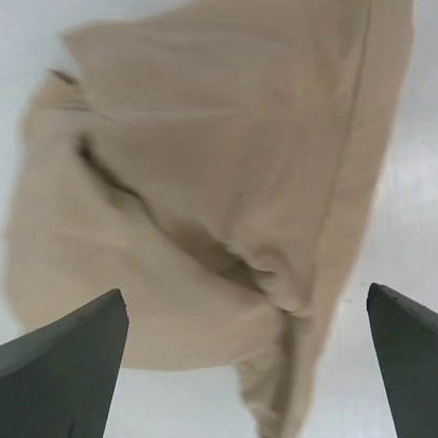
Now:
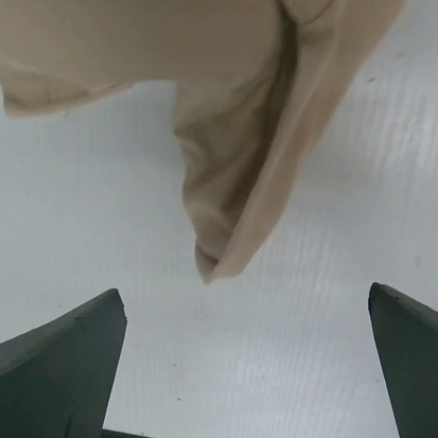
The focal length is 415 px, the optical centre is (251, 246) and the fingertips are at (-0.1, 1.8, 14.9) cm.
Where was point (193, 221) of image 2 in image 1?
[252, 412]
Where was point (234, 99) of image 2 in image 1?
[262, 335]
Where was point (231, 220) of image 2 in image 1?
[280, 415]
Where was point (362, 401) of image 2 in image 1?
out of view
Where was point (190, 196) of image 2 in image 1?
[247, 398]
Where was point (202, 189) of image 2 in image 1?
[255, 393]
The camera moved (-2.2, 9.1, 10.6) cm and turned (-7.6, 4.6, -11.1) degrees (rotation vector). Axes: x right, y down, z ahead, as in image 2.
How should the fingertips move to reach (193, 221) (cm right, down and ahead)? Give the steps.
In image 1: (252, 412)
Lens distortion: small
Corrected for the turn = (252, 412) rotated by (7.6, -4.6, 11.1) degrees = (194, 346)
Parallax in y = 346 - 221 = 125 px
Pixels from centre = 346 - 246 = 100 px
Depth = (focal length * move down - pixels from centre * move ahead) / parallax = (415 * 9.1 - 100 * 10.6) / 125 = (3776.5 - 1060) / 125 = 2716.5 / 125 = 21.7 cm
Right of the camera = (x - centre x) * depth / focal length = (193 - 251) * 21.7 / 415 = -3.0 cm
Down from the camera = (y - centre y) * depth / focal length = (221 - 246) * 21.7 / 415 = -1.3 cm
From the fingertips = (right, down, depth) - fingertips = (-3.0, -1.3, 21.7) - (-0.1, 1.8, 14.9) = (-2.9, -3.1, 6.8) cm
Between the fingers? no
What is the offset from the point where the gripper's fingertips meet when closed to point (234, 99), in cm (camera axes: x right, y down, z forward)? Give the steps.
In image 1: (262, 335)
Lens distortion: small
Corrected for the turn = (262, 335) rotated by (7.6, -4.6, 11.1) degrees = (217, 276)
Parallax in y = 276 - 99 = 177 px
Pixels from centre = 276 - 246 = 30 px
Depth = (focal length * move down - pixels from centre * move ahead) / parallax = (415 * 9.1 - 30 * 10.6) / 177 = (3776.5 - 318) / 177 = 3458.5 / 177 = 19.5 cm
Right of the camera = (x - centre x) * depth / focal length = (234 - 251) * 19.5 / 415 = -0.8 cm
Down from the camera = (y - centre y) * depth / focal length = (99 - 246) * 19.5 / 415 = -6.9 cm
From the fingertips = (right, down, depth) - fingertips = (-0.8, -6.9, 19.5) - (-0.1, 1.8, 14.9) = (-0.7, -8.7, 4.6) cm
Between the fingers? no
